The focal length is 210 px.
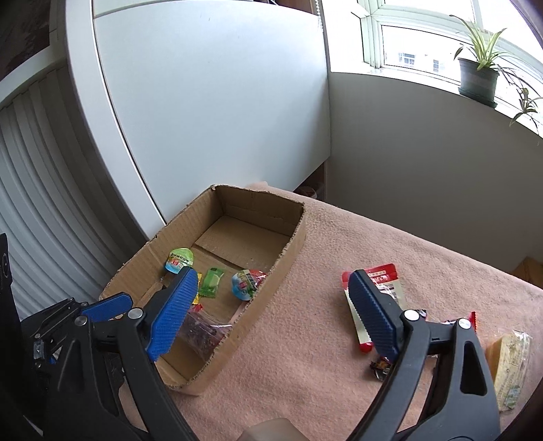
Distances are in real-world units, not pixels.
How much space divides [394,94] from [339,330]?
61.4cm

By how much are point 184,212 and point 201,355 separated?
0.199 meters

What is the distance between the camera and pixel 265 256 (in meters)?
0.282

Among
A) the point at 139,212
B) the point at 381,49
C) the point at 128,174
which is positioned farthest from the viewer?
the point at 381,49

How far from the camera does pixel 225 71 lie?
0.953ft

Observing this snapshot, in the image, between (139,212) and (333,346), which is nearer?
(333,346)

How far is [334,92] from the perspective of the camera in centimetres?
57.2

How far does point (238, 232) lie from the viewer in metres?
0.323

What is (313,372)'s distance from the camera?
0.167 m

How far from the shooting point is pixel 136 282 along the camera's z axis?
0.235 m

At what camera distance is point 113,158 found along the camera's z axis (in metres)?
0.203

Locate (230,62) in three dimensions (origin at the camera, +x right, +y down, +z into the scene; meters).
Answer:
(-0.071, -0.273, 0.289)

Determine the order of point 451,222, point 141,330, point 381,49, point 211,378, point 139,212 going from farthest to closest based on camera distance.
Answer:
1. point 381,49
2. point 451,222
3. point 139,212
4. point 211,378
5. point 141,330

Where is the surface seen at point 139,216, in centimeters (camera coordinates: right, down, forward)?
(-18.9, -0.5, 26.3)

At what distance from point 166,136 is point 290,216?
0.699 ft

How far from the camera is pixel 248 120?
14.92 inches

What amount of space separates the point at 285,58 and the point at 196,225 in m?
0.412

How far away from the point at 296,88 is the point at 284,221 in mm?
365

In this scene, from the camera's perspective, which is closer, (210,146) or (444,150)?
(210,146)

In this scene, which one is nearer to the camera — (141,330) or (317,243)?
(141,330)

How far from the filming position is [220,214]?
35.1 centimetres

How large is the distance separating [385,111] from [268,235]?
1.731ft

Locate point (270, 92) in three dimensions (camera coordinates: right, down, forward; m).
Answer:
(-0.003, -0.270, 0.394)
